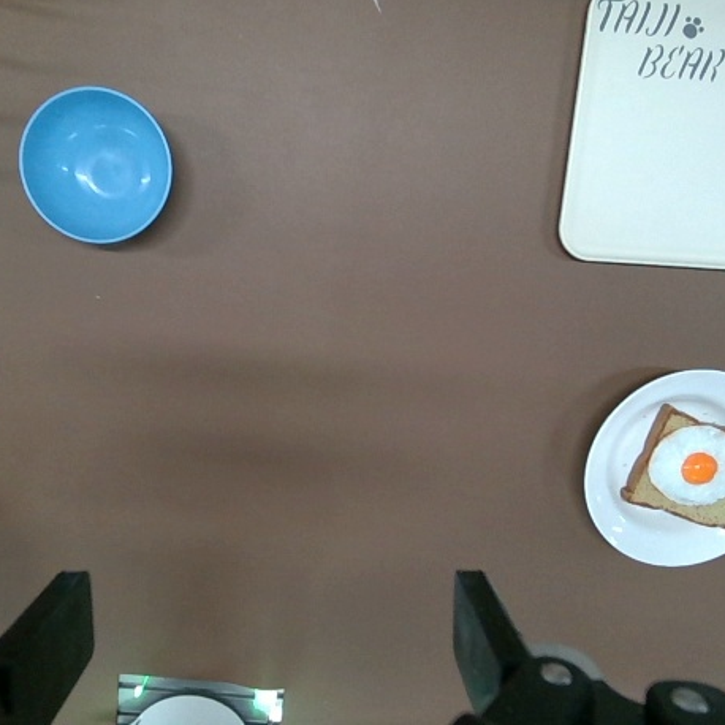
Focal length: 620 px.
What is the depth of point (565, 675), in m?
0.102
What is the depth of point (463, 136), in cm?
59.6
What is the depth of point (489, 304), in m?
0.633
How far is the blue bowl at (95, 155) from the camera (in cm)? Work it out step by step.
Real span: about 13.6 cm
Opposite edges: (95, 87), (95, 242)
Span in pixels = 242 - 87 = 155 px
Depth = focal length * real span / span in pixels = 620 * 13.6 / 155 = 54.4 cm
